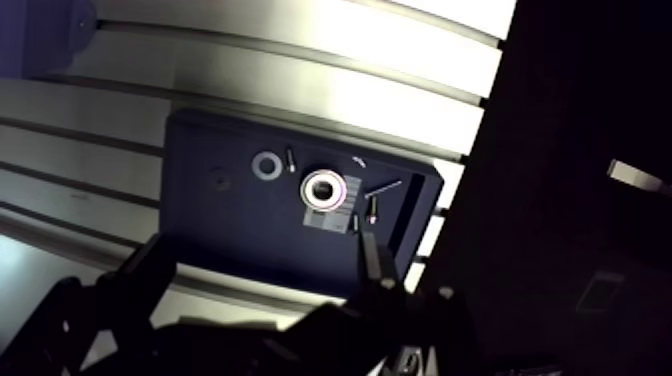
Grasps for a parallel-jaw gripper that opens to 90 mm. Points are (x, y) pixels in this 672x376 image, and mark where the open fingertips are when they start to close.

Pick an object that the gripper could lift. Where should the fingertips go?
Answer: [[292, 203], [356, 169]]

